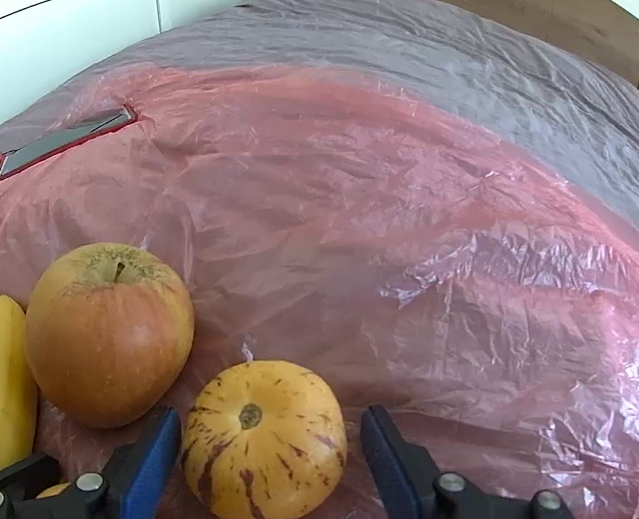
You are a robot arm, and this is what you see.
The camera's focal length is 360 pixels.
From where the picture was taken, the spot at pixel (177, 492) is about 0.092 meters away.
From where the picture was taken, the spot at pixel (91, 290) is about 0.102 meters away.
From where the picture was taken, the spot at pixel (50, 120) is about 0.323 meters away.
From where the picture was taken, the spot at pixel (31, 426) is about 0.097 meters away.
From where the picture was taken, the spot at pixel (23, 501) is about 0.047 meters away.
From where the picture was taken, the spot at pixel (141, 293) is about 0.110 meters away.
